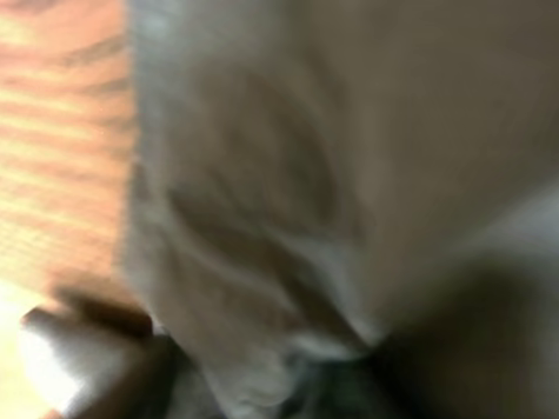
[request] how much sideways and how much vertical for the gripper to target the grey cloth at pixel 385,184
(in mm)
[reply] 22 to the right and 48 up
